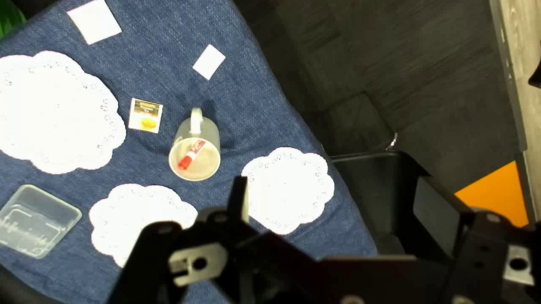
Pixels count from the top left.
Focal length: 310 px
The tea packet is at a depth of 0.623 m.
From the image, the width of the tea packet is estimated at 0.060 m.
